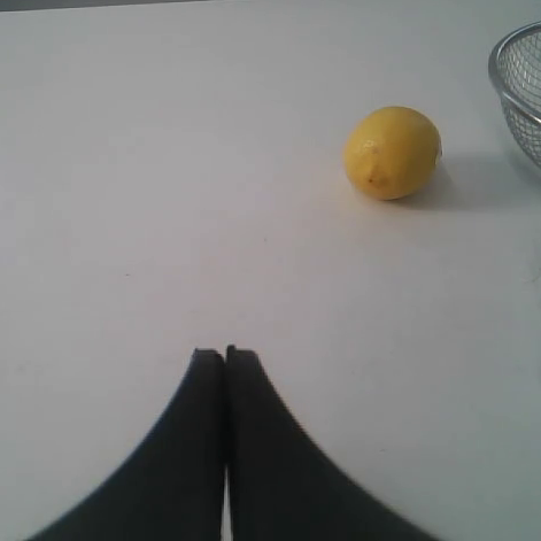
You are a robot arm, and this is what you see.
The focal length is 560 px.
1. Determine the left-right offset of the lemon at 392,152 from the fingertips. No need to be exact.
0.10 m right
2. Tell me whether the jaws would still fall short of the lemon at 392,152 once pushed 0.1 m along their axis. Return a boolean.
True
